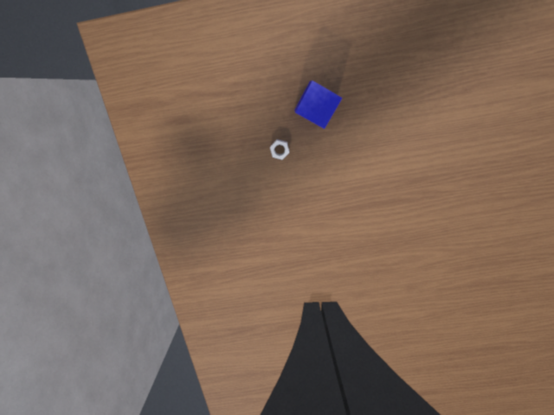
[request] Estimate the distance between the camera and the nut at 280,155. Measure in millimeters. Use a full sentence.
[reply] In camera coordinates, the nut at 280,155 has a depth of 377 millimeters.
[request] Who's closer to the camera, point 494,364 or the block at 318,104? Use a full sentence.
[reply] Comparing point 494,364 with the block at 318,104, the nearer to the camera is the block at 318,104.
[request] what's the real distance point 55,190 to the block at 318,104
Measure in millimeters. Use a full sentence.
[reply] The real-world distance between point 55,190 and the block at 318,104 is approximately 657 millimeters.
[request] Is point 174,97 or is point 55,190 the farther one from the camera? Use a full sentence.
[reply] Out of point 174,97 and point 55,190, the one further from the camera is point 55,190.
[request] point 281,50 vs point 22,226, which is further away
Use a full sentence.
[reply] Of the pair point 281,50 and point 22,226, the one farther out is point 22,226.
[request] Report the depth value at point 524,320. Measure in millimeters. Tell me briefly.
[reply] The range from the camera to point 524,320 is 457 millimeters.
